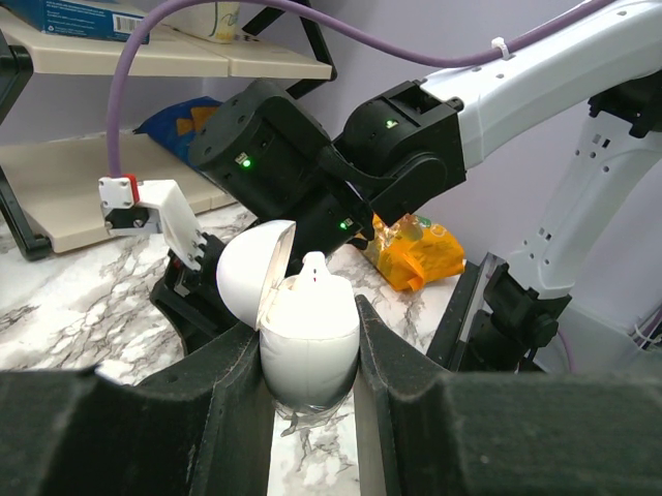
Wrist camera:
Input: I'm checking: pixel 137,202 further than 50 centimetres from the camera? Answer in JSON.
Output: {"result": false}
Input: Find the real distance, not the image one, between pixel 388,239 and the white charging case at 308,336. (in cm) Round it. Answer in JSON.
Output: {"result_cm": 55}
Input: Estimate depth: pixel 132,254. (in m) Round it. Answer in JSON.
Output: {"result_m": 0.52}
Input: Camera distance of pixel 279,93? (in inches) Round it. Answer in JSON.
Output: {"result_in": 9}
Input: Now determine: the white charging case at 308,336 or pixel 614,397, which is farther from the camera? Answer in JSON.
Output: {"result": "white charging case at 308,336"}
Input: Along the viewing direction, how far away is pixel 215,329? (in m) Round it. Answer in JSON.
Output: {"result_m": 0.28}
